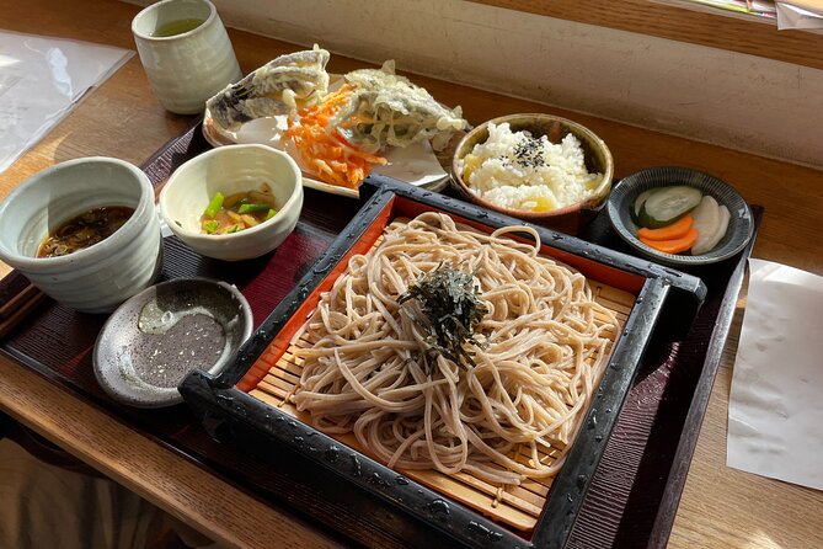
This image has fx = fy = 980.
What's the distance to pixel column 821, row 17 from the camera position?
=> ~624mm
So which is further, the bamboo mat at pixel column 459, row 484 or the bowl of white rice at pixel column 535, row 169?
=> the bowl of white rice
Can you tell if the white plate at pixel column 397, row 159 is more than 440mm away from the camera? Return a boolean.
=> true
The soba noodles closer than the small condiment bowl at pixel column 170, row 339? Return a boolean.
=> true
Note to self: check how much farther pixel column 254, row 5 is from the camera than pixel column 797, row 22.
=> ~232mm
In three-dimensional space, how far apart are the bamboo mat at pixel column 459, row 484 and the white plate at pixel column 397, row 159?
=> ~283mm
